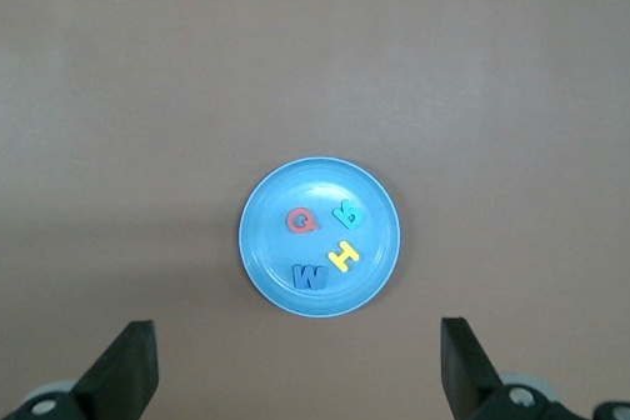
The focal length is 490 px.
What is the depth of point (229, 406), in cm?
61.5
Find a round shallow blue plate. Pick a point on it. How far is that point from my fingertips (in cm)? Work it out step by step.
Where the fingertips would meet: pixel (299, 325), depth ≈ 16.4 cm
Round shallow blue plate: pixel (319, 223), depth ≈ 61.3 cm
Ahead = object depth − fingertip depth = 61.3 − 16.4 = 44.9 cm
Right of the fingertips ≈ -0.5 cm
Down from the fingertips ≈ 3.3 cm
Straight-line distance = √(ahead² + right² + down²) = √(44.9² + (-0.5)² + 3.3²) = 45.0 cm
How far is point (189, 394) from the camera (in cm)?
61.5
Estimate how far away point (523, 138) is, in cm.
62.0
